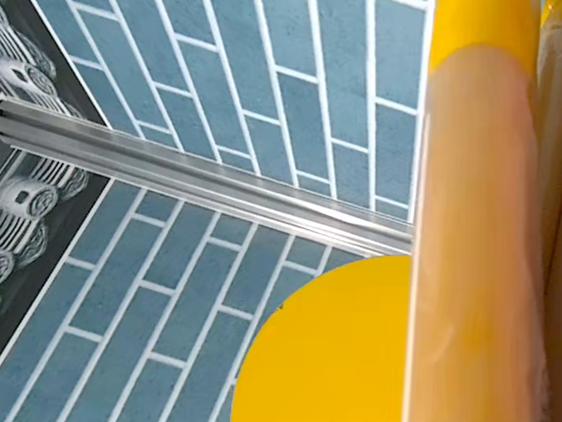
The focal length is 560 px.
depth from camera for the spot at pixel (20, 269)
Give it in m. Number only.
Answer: 0.648
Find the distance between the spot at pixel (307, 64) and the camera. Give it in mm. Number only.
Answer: 475
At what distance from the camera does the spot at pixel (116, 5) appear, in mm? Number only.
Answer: 525
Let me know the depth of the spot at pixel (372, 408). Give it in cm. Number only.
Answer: 30.5
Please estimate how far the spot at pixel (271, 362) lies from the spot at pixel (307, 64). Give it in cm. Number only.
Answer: 23.5
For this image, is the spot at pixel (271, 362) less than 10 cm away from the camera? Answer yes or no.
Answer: No.
